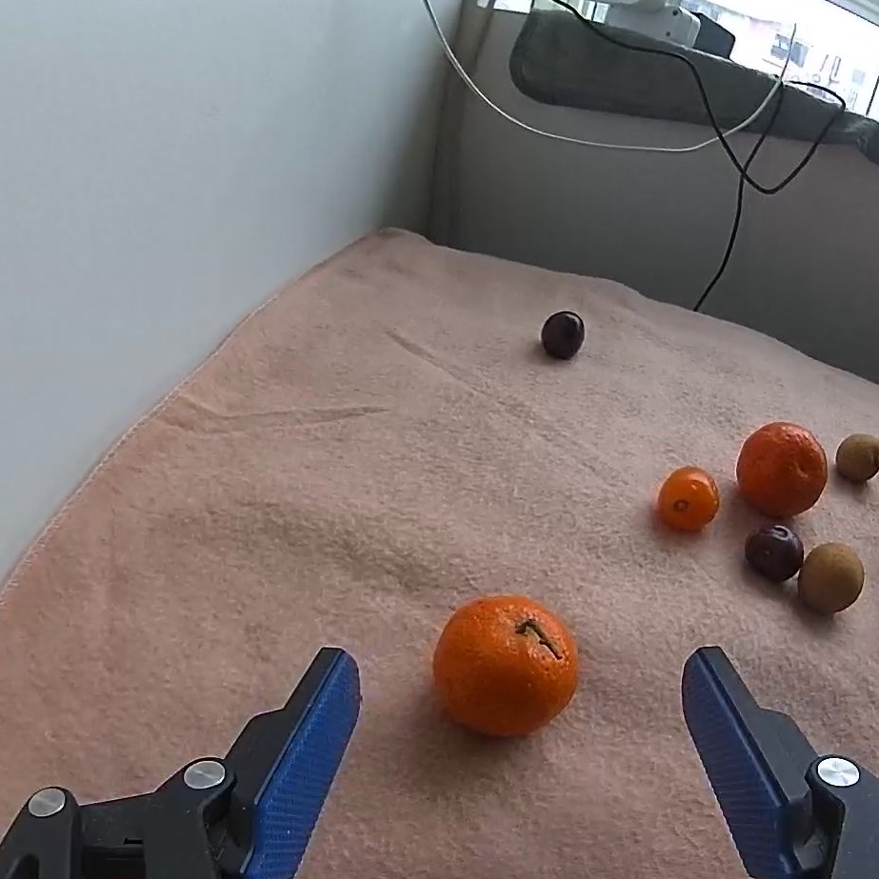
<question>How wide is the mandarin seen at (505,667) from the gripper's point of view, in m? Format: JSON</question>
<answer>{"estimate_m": 0.036}</answer>
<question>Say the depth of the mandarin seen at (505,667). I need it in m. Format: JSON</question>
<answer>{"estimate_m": 0.133}</answer>
